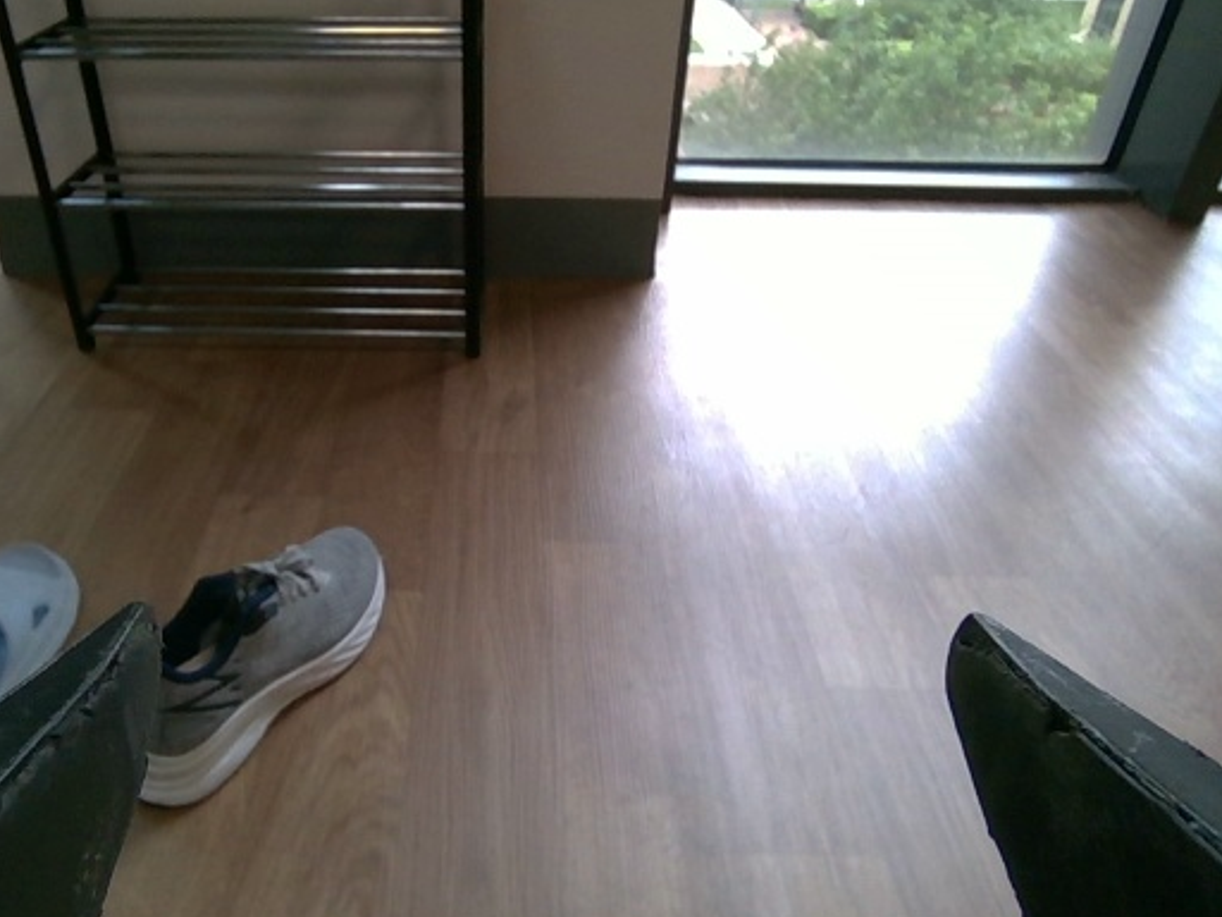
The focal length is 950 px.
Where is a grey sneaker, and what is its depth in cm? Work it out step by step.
Pixel: (263, 634)
Edges: (189, 596), (288, 703)
Size in pixels = √((288 − 189)² + (703 − 596)²) = 146 px
Physical size ≈ 10.2 cm
Distance = focal length × physical size / size in pixels = 950 × 10.2 / 146 = 66.4 cm
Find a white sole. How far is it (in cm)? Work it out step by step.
Pixel: (177, 782)
Edges: (147, 801), (381, 608)
Size in pixels = √((381 − 147)² + (801 − 608)²) = 303 px
Physical size ≈ 21.2 cm
Distance = focal length × physical size / size in pixels = 950 × 21.2 / 303 = 66.5 cm
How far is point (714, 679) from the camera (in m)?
0.727
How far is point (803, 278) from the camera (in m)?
1.355
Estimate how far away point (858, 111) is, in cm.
161.8
